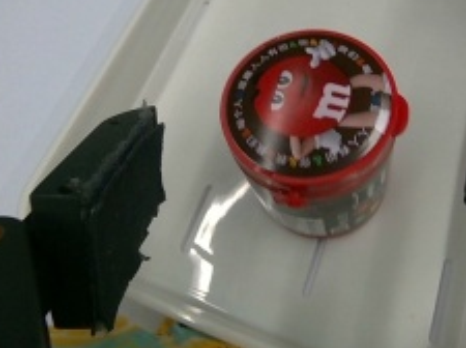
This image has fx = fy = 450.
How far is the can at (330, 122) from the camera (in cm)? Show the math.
Physical size ≈ 6.2 cm
Opposite edges: (244, 175), (395, 84)
Size in pixels = √((395 − 244)² + (175 − 84)²) = 176 px
Depth = focal length × physical size / size in pixels = 450 × 6.2 / 176 = 15.9 cm
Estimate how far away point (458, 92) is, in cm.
23.6
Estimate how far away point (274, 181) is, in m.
0.151
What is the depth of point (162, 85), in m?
0.276
